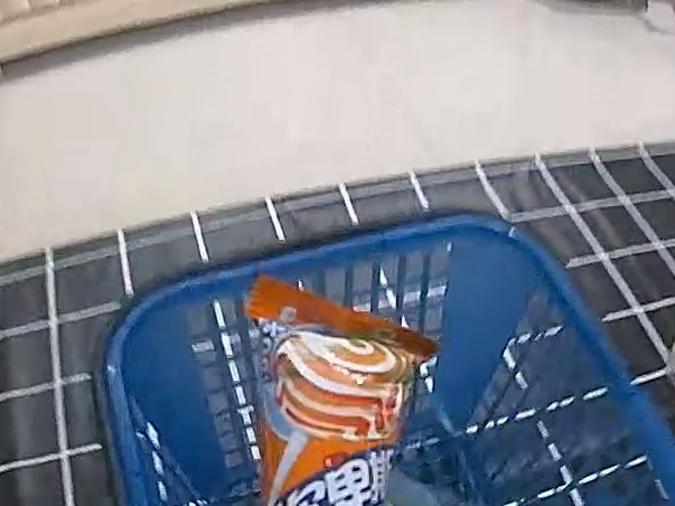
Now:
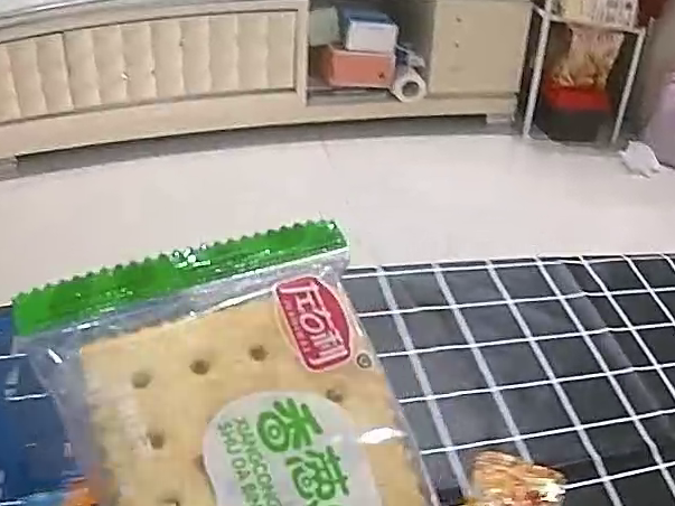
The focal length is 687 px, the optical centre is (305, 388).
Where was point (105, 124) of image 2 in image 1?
[96, 14]
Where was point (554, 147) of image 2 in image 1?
[572, 7]
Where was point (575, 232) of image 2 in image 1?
[614, 95]
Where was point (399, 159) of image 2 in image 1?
[419, 25]
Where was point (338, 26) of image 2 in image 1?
out of view
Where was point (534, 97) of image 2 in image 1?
out of view
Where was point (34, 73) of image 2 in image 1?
out of view
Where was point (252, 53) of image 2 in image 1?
out of view
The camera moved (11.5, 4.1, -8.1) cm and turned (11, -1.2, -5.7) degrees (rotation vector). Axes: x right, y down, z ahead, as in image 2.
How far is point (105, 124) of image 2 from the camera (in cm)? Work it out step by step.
Same point in image 1: (96, 14)
Lens distortion: too large to triangulate
Depth by eye ≈ 140.3 cm
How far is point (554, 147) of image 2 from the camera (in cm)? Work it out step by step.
Same point in image 1: (572, 7)
Lens distortion: too large to triangulate
Depth by eye ≈ 154.7 cm
